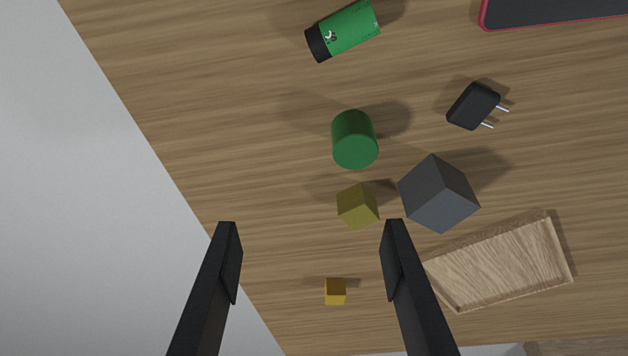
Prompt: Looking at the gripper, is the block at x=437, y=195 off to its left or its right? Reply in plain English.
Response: The side of the gripper that the block at x=437, y=195 is on is the right.

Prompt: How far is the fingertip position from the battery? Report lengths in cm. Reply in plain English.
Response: Distance from the fingertips to the battery: 16.7 cm.

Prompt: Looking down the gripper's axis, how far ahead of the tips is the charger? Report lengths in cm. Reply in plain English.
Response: The forward distance from the fingertips along the gripper's axis to the charger is 17.4 cm.

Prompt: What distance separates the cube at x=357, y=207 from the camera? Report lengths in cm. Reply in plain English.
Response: Measured from the camera, the cube at x=357, y=207 is 34.4 cm away.

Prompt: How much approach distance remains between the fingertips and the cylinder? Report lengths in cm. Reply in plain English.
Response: The remaining forward travel before the fingers are even with the cylinder is 14.9 cm.

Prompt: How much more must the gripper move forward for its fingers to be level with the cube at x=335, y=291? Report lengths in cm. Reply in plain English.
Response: The approach-axis offset between the TCP and the cube at x=335, y=291 is 16.0 cm.

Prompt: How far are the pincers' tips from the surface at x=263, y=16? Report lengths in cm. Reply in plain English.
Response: The gap between the jaw tips and the surface at x=263, y=16 is about 19.3 cm.

